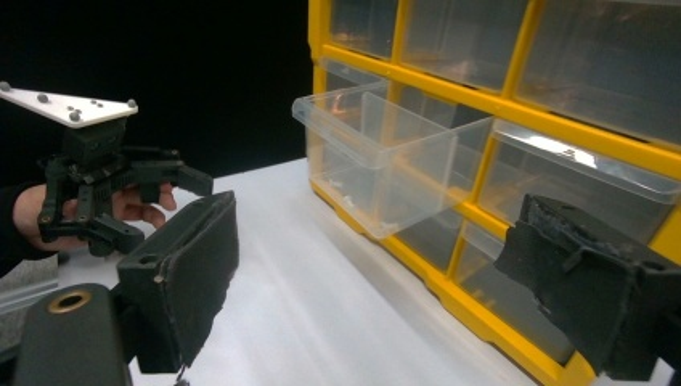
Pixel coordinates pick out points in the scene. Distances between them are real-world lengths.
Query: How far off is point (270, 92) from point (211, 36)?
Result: 0.163m
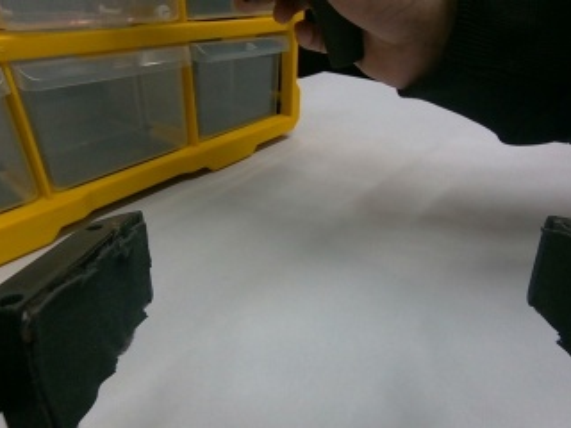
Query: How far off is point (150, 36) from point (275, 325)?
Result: 0.208m
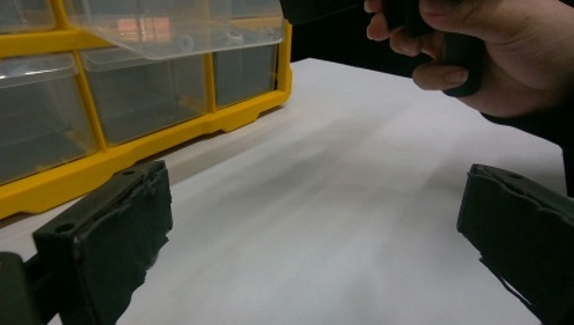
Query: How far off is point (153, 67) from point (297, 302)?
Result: 0.228m
